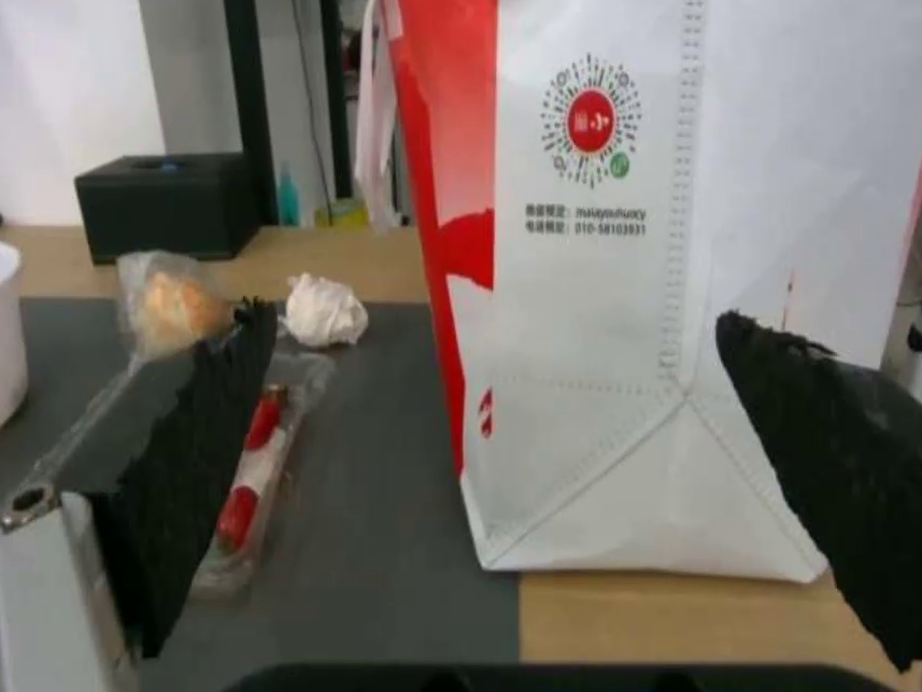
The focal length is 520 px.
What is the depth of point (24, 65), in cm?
81.5
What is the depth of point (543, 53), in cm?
25.2
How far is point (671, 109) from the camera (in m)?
0.248
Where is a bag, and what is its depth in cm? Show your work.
Pixel: (600, 258)
Edges: (425, 258), (905, 258)
Size in the image = 905 - 425 = 480 px
True size ~ 25.2 cm
Distance from the camera = focal length * true size / size in the image = 520 * 25.2 / 480 = 27.3 cm
